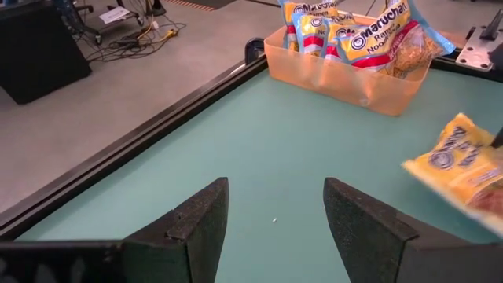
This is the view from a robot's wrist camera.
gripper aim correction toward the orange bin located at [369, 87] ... right by 16cm, then up by 1cm
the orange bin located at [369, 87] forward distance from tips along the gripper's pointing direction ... 27cm
